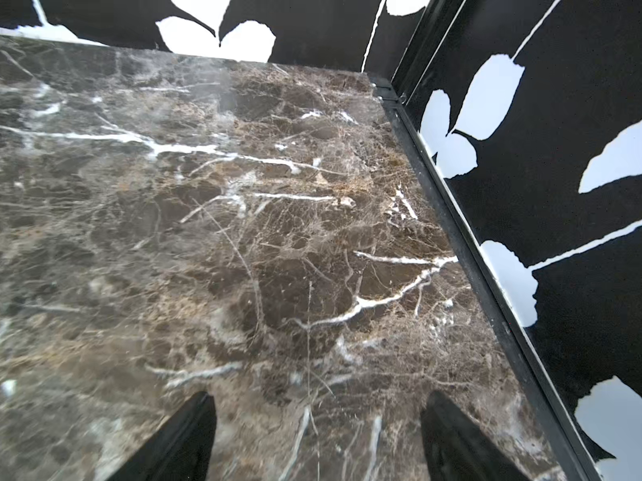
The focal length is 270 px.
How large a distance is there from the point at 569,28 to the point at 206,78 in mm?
378

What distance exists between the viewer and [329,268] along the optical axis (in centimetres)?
24.4

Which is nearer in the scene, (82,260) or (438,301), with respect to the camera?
(82,260)

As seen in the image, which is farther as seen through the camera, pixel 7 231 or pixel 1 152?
pixel 1 152

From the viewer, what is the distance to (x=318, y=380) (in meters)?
0.197

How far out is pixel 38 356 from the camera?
0.160 m

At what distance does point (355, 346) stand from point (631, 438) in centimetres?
26.8

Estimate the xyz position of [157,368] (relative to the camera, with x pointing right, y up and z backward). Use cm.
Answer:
(-10.8, -7.9, -17.4)

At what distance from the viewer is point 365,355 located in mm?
216

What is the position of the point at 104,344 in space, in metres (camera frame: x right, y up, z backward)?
(-0.142, -0.064, -0.173)

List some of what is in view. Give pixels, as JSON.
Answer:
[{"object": "black rail", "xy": [454, 233]}]

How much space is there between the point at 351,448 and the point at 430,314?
12.5 centimetres

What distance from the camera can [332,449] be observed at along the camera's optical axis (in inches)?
7.05

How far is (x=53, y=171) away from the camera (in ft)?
0.712

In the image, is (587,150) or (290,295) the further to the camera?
(587,150)

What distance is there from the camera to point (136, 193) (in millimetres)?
228

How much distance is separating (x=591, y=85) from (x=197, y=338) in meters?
0.400

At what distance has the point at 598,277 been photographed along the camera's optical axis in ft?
0.866
